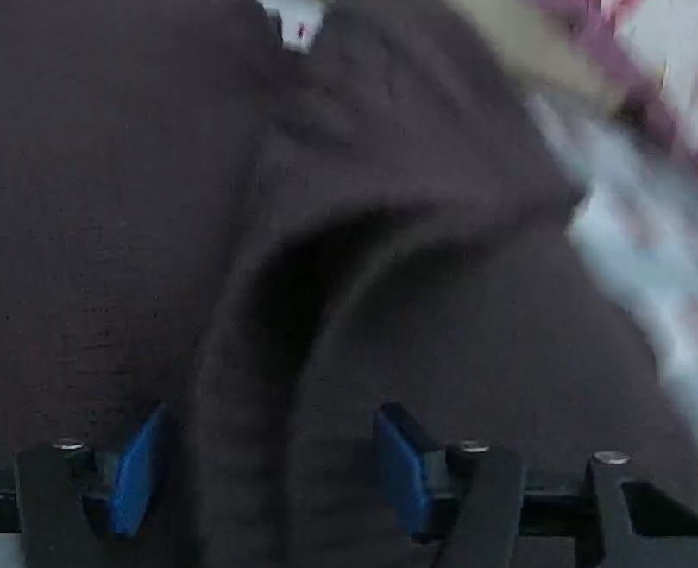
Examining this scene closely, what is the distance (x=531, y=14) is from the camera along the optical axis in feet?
2.08

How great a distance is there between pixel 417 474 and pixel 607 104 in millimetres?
848

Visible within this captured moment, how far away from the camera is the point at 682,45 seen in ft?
2.55

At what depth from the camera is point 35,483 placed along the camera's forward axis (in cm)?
8.2

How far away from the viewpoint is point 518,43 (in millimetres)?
663

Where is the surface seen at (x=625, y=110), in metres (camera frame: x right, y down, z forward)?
(0.411, -0.249, 0.858)

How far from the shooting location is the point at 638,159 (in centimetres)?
79.3

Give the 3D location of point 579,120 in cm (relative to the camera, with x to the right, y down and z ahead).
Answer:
(27.9, -19.2, 71.9)

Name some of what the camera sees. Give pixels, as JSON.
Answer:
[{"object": "brown knit sweater", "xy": [118, 218]}]

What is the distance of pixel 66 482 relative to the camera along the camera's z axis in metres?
0.08

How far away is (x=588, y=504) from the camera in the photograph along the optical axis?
89 millimetres

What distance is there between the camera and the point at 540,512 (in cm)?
9.7
